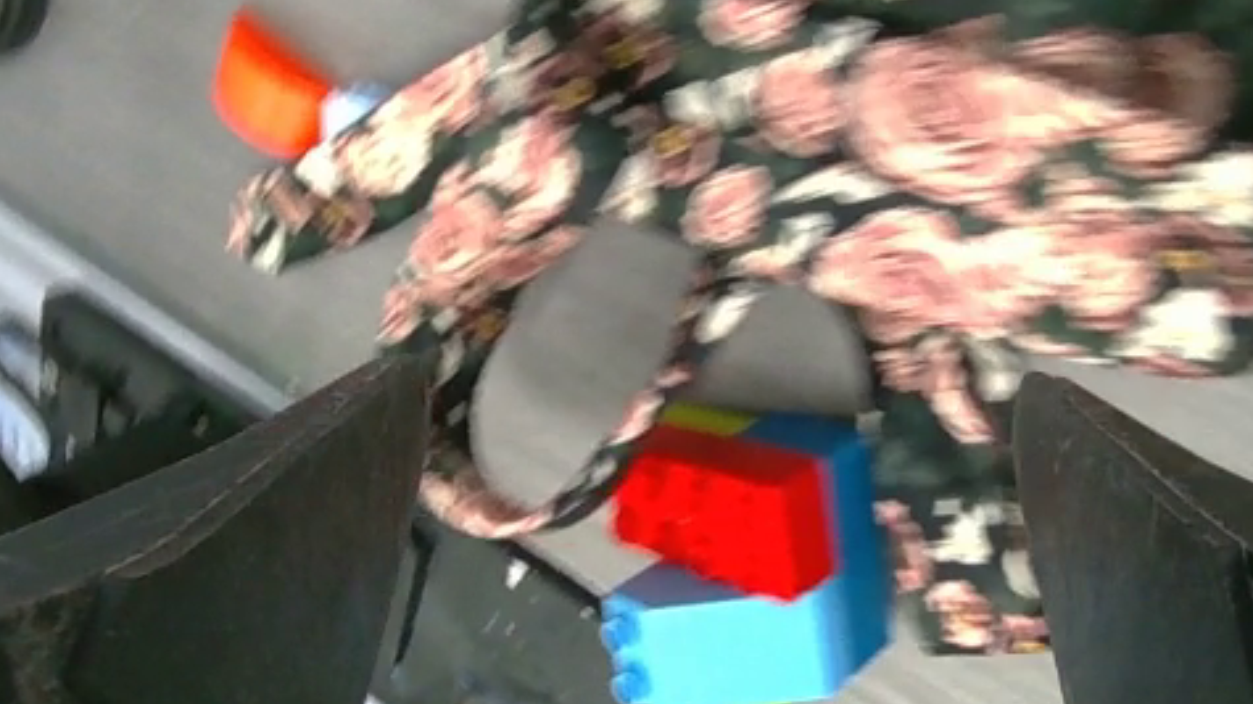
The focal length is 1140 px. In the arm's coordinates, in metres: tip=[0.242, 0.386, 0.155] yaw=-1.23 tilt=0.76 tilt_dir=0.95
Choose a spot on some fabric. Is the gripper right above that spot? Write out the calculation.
Fabric: pixel (919, 77)
Going straight down, the gripper lands at: (954, 232)
Error right in the image ~ -0.010 m
Error up in the image ~ 0.031 m
Image right, in the arm's axes = (cos(yaw), sin(yaw)) = (cos(-1.23), sin(-1.23)) = (0.334, -0.942)
Image up, in the arm's axes = (-sin(yaw), cos(yaw)) = (0.942, 0.334)
Move = error right * image right + error up * image up = -0.010 * (0.334, -0.942) + 0.031 * (0.942, 0.334) = (0.026, 0.020) m
New position = tip + move = (0.242, 0.386) + (0.026, 0.020) = (0.268, 0.406) m
Length of the move = sqrt(0.026**2 + 0.020**2) = 0.033 m
Lined up (within 0.02 m)? 0.033 >= 0.02, so no
